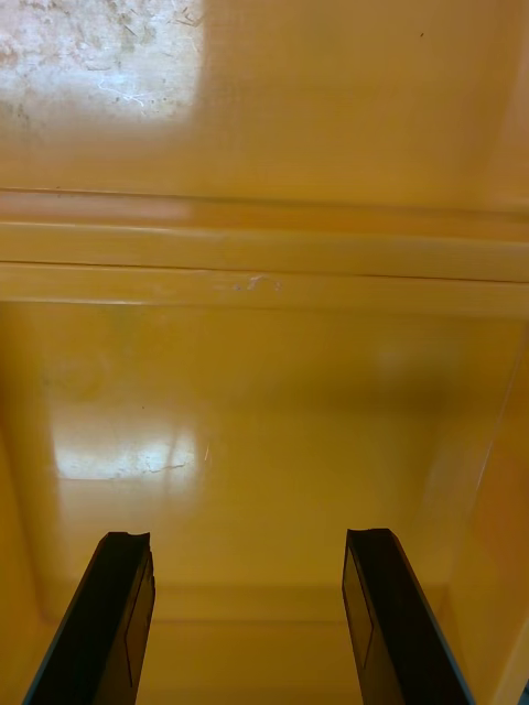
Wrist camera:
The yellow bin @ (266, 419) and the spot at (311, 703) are 0.20 m apart.
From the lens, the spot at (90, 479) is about 0.27 m away.
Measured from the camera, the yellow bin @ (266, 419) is 0.26 m away.
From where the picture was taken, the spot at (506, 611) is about 0.25 m away.
